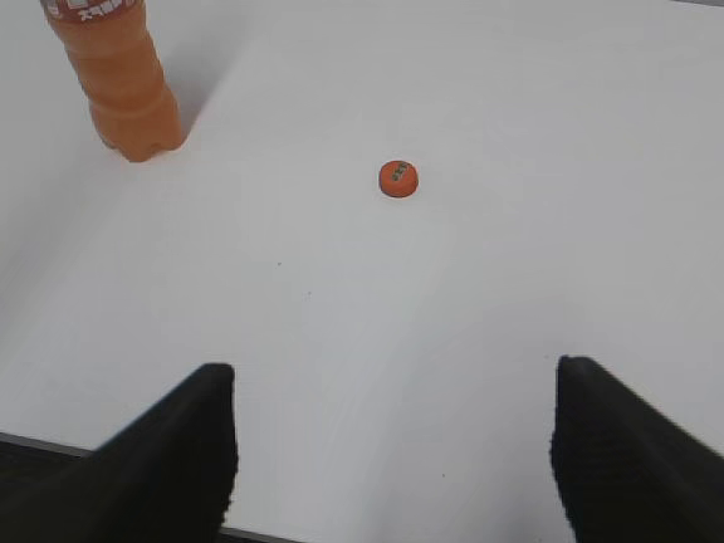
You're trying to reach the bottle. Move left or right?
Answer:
left
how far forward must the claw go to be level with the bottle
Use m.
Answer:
0.336
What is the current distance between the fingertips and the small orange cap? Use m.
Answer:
0.346
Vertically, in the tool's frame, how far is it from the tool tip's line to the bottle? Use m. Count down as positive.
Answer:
-0.047
